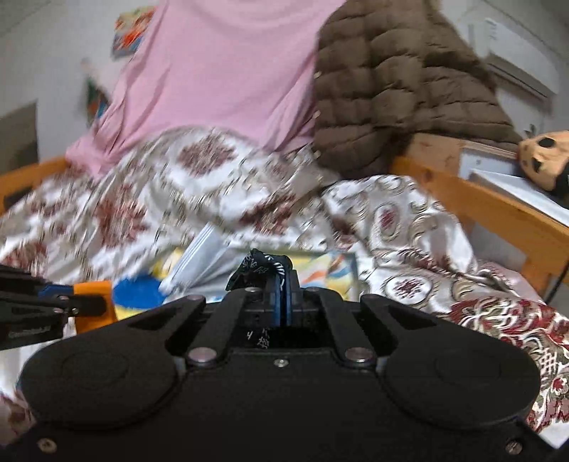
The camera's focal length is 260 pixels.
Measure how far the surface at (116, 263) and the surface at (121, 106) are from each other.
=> roughly 70.1 cm
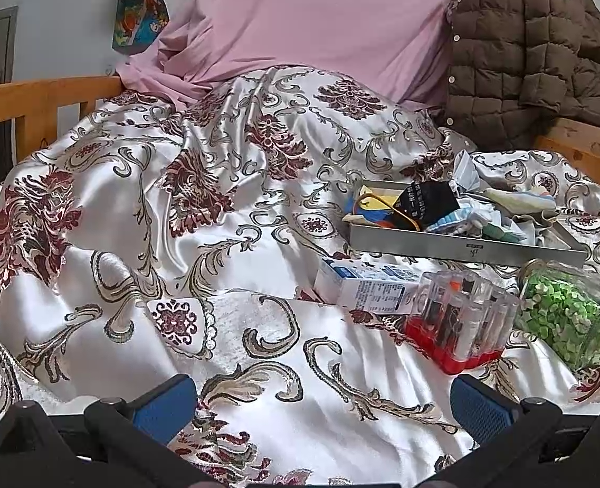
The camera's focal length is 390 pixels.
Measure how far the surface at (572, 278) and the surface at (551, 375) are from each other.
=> roughly 13.4 cm
